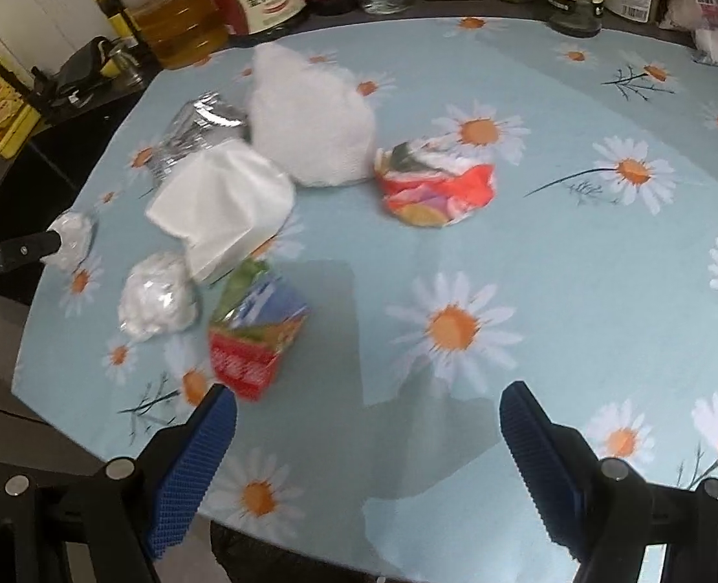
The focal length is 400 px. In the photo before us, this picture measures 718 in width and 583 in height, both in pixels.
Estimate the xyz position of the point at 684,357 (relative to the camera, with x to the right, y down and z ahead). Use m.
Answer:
(0.166, 0.035, 0.150)

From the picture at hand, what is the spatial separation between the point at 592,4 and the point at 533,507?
1.209ft

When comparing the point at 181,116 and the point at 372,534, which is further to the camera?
the point at 181,116

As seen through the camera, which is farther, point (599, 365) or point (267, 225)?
point (267, 225)

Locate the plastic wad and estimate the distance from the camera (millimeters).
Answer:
(71, 240), 272 millimeters

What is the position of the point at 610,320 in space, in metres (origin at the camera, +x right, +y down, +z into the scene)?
(0.127, 0.015, 0.170)

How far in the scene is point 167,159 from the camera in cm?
23.7

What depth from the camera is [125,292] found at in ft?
0.661

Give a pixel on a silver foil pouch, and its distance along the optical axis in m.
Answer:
[192,134], 0.230 m

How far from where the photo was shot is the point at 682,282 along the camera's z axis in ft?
0.540

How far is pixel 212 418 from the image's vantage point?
0.323 ft

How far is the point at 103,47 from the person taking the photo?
1.469ft

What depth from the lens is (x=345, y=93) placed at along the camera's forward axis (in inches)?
7.82

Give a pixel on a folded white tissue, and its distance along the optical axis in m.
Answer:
[222, 211], 0.221 m

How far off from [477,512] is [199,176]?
23.2 centimetres

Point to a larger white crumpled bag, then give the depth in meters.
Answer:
(311,123), 0.197 meters

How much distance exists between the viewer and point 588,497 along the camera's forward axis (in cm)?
6.4

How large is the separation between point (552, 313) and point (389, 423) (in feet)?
0.316

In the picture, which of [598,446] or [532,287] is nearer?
[598,446]

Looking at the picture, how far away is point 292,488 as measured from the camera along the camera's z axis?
17.8 centimetres

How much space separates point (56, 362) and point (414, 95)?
1.176 feet
